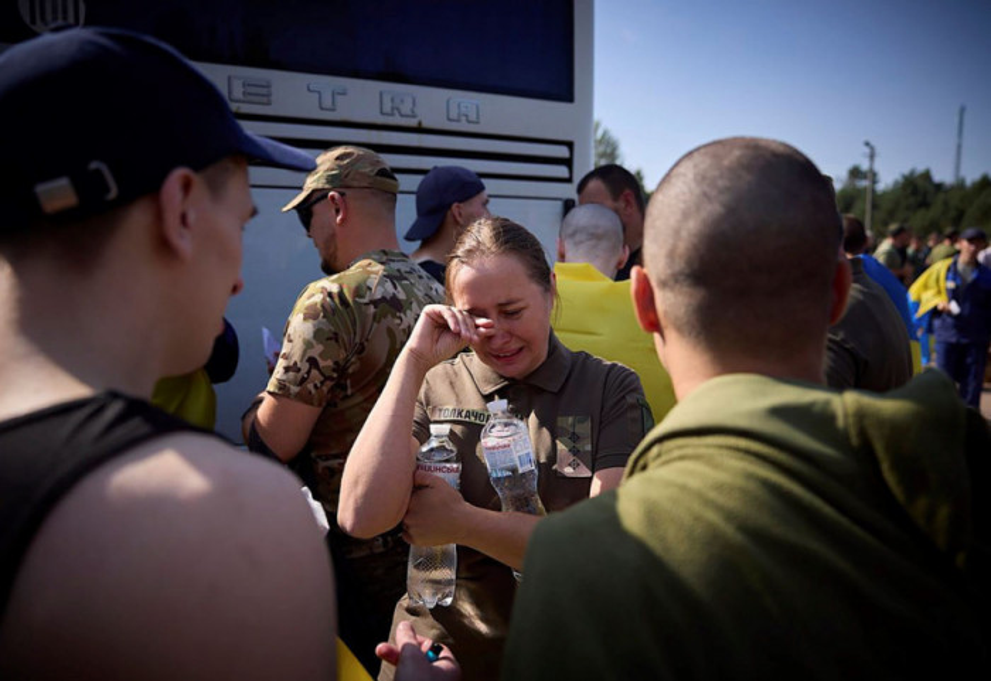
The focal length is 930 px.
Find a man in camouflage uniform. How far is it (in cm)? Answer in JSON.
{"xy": [346, 367], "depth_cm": 153.5}
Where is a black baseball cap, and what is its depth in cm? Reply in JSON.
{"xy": [440, 197], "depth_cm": 208.0}
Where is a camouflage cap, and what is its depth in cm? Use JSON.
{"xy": [347, 173], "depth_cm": 176.1}
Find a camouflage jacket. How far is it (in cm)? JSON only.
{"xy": [347, 353], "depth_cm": 151.9}
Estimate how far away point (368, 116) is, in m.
2.20
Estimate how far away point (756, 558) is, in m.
0.82
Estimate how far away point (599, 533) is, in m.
0.85
